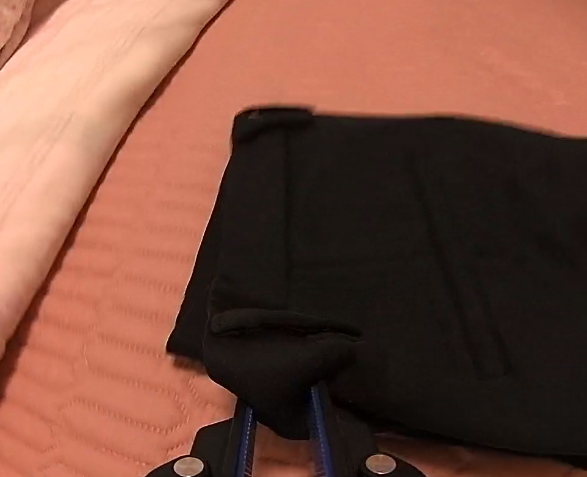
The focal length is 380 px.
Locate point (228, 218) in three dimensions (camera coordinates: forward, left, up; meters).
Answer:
(0.198, 0.034, 0.011)

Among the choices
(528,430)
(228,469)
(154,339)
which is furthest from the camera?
(154,339)

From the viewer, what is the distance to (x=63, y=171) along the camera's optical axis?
0.222 metres

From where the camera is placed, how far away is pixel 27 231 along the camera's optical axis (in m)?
0.193

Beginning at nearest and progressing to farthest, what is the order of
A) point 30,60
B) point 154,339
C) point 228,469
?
point 228,469
point 154,339
point 30,60

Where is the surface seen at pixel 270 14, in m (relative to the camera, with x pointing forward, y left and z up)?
(0.431, 0.026, 0.292)

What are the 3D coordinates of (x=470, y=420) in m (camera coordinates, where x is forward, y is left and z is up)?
(0.135, -0.076, -0.073)

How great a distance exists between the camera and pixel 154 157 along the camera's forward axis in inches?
10.14

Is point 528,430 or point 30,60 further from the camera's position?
point 30,60

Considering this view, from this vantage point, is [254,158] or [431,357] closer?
[431,357]

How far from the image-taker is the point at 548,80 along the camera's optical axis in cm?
35.1

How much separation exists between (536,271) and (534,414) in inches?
3.18

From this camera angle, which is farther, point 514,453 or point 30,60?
point 30,60

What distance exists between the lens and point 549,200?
0.200 meters

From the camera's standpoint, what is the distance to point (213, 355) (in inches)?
4.85

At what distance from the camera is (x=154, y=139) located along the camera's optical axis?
0.270m

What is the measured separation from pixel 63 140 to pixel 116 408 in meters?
0.192

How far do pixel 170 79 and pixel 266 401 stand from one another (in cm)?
31.4

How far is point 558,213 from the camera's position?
19.4cm

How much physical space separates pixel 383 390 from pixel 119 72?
0.312 m

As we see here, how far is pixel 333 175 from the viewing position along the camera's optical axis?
219 mm

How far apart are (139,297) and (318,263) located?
3.86 inches

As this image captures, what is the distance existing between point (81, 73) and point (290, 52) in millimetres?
203
